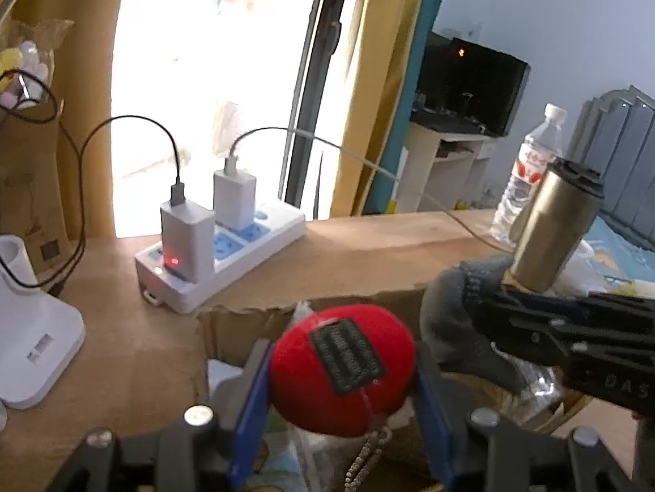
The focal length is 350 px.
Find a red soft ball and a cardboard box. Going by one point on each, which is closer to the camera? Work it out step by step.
Red soft ball: at (343, 370), depth ≈ 9.8 cm
Cardboard box: at (399, 480), depth ≈ 18.8 cm
Depths: 9.8 < 18.8
Answer: red soft ball
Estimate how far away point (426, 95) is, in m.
1.58
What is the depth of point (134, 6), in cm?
100.1
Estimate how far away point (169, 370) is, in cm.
22.3
